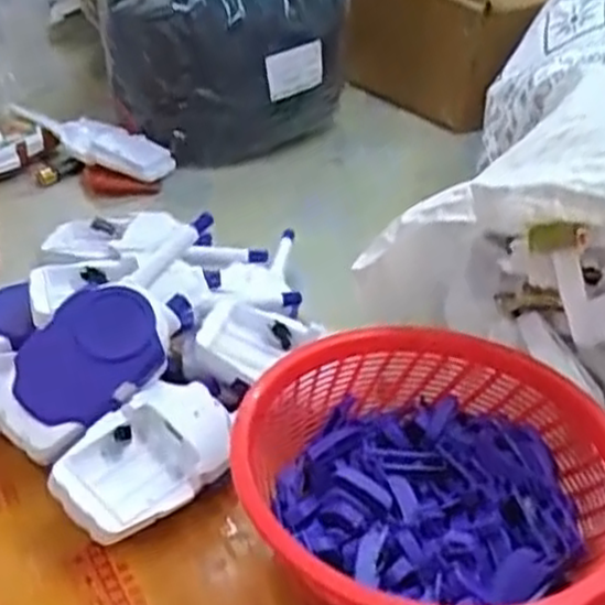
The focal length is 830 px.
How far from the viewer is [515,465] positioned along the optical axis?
0.432m

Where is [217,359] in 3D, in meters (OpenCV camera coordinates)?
(-0.051, 0.034, 0.492)

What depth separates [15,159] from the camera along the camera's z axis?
743mm

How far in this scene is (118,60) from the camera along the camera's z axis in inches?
31.55

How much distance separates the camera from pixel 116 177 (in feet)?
2.381

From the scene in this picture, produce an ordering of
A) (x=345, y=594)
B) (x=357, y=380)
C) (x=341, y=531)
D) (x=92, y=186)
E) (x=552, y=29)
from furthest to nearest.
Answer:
(x=92, y=186)
(x=552, y=29)
(x=357, y=380)
(x=341, y=531)
(x=345, y=594)

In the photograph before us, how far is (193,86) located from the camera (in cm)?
75.2

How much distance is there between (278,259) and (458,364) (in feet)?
0.631

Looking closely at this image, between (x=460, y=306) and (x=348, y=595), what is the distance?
0.992ft

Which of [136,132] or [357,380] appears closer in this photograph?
[357,380]

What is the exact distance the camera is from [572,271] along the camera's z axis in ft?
1.664

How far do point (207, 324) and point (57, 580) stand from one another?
17.3cm

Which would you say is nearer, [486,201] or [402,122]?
[486,201]

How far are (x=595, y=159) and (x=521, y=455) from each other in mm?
152

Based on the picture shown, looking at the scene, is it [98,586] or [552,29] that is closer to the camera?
[98,586]

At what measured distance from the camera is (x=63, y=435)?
431mm

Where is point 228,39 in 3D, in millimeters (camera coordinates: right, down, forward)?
(-65, -232, 738)

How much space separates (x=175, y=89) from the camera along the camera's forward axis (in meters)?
0.749

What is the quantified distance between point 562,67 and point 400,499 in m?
0.307

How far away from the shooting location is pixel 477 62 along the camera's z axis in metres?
0.865

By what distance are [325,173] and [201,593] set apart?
0.513m

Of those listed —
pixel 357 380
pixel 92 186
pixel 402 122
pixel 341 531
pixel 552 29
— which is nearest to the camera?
pixel 341 531

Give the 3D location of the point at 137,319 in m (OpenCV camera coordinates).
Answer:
(-0.091, 0.009, 0.454)
